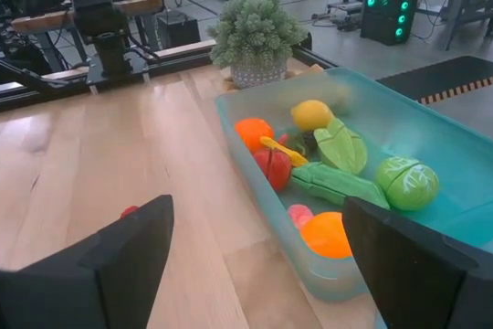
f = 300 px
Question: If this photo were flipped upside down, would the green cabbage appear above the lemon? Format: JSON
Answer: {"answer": "yes"}

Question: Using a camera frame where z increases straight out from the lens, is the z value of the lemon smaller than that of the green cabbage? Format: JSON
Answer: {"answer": "no"}

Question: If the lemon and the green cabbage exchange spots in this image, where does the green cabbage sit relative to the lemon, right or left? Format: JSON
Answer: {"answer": "left"}

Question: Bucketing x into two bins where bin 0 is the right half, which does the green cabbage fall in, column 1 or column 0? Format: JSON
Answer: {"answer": "column 0"}

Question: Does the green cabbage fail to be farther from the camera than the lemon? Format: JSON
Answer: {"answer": "yes"}

